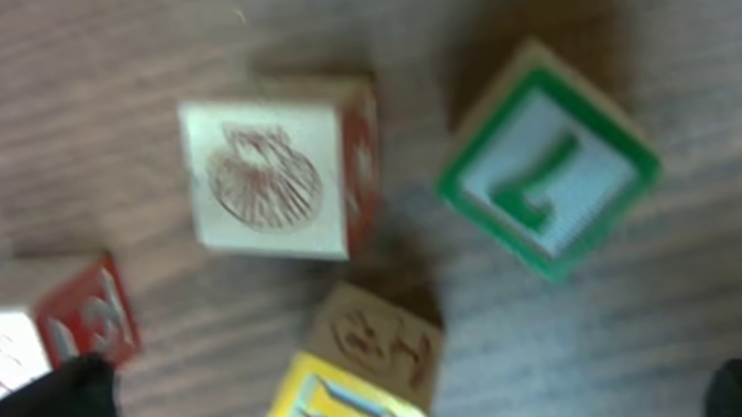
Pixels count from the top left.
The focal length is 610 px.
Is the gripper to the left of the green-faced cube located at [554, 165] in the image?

yes

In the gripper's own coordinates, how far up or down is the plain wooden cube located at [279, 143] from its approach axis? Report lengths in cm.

2.8 up

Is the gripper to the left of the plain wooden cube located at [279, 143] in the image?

no

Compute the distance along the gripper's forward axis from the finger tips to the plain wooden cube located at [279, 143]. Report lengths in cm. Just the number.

3.2

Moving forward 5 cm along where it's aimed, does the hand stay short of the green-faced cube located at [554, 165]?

no

